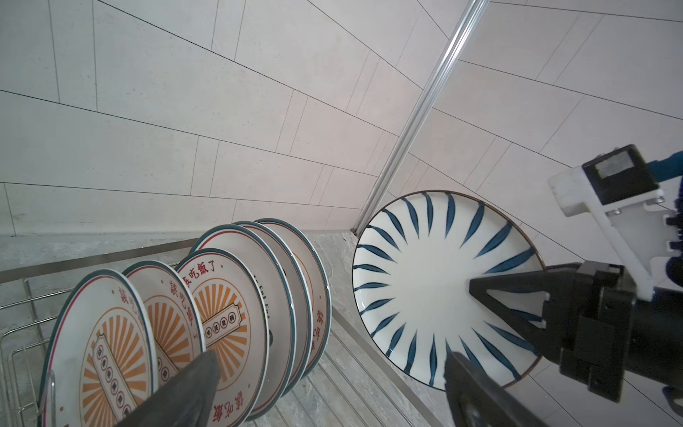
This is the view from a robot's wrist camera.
For this image, is the spot at (487, 21) less than 16 inches away from the camera?
A) Yes
B) No
B)
distance from camera to the spot at (391, 331)?
A) 48.7 inches
B) 18.8 inches
C) 11.7 inches
D) 30.3 inches
C)
From the camera, how far is the spot at (374, 232)?
A) 7.4 inches
B) 20.0 inches
C) 12.2 inches
D) 4.5 inches
C)
Find out if the spot at (368, 399) is farther than 7 inches from the camera
A) Yes
B) No
A)
The spot at (434, 195) and the spot at (414, 129): which of them is farther from the lens?
A) the spot at (434, 195)
B) the spot at (414, 129)
B)
What's the camera depth reading for the spot at (542, 68)?
A) 34.3 inches
B) 8.1 inches
C) 13.1 inches
D) 21.2 inches
D)
How far does the spot at (391, 331) sit from the spot at (374, 232)?
A) 1.1 inches
B) 4.6 inches
C) 1.8 inches
D) 2.9 inches
B)
